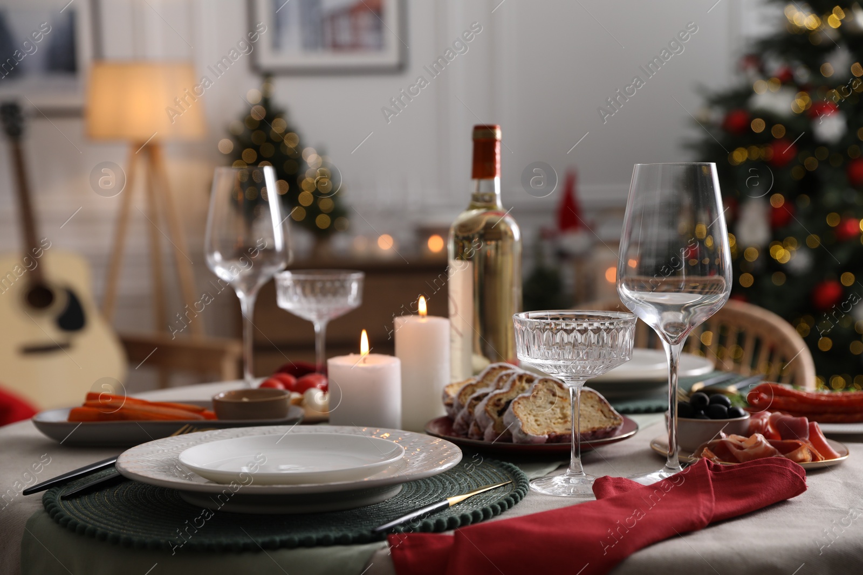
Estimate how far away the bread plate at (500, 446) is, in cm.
91.7
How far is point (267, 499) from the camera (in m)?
0.72
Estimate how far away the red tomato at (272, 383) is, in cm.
119.8
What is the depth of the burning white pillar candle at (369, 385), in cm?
101.1
